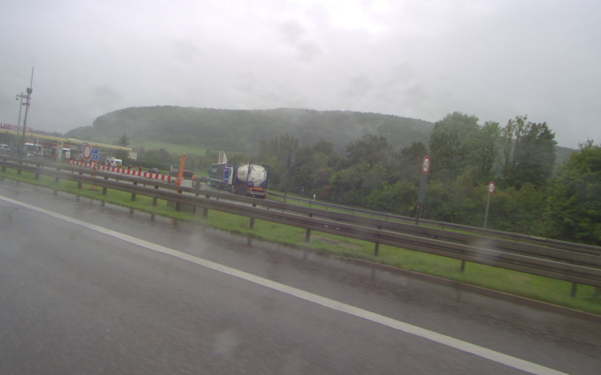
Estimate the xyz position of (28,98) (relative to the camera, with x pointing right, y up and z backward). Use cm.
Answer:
(-2115, 670, -2961)

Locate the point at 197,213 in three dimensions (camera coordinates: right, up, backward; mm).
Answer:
(-3711, -898, -13424)

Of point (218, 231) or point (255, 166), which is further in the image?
point (255, 166)

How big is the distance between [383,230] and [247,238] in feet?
12.0

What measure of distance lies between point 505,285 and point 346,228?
3.65 metres

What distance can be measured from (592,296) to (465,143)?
3032 inches

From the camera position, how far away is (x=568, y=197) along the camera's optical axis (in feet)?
69.2

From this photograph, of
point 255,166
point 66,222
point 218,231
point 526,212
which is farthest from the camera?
point 526,212

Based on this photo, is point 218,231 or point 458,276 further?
point 218,231

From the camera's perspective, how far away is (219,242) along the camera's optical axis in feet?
27.3

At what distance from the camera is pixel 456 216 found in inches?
2238

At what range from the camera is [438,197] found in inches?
2366

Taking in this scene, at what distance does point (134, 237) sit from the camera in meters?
7.72

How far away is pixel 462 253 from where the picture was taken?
24.6ft

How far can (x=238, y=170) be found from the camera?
47866mm

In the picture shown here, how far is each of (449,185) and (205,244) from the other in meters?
60.0

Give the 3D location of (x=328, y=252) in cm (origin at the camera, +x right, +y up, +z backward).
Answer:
(67, -150, -868)

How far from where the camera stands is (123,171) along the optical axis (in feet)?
54.9

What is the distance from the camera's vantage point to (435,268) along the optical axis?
25.2 ft

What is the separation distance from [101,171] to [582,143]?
2693 centimetres

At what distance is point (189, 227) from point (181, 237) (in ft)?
8.27

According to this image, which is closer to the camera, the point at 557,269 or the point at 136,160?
the point at 557,269

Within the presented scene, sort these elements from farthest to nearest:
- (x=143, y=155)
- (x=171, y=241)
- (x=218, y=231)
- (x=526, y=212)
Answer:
(x=526, y=212)
(x=143, y=155)
(x=218, y=231)
(x=171, y=241)
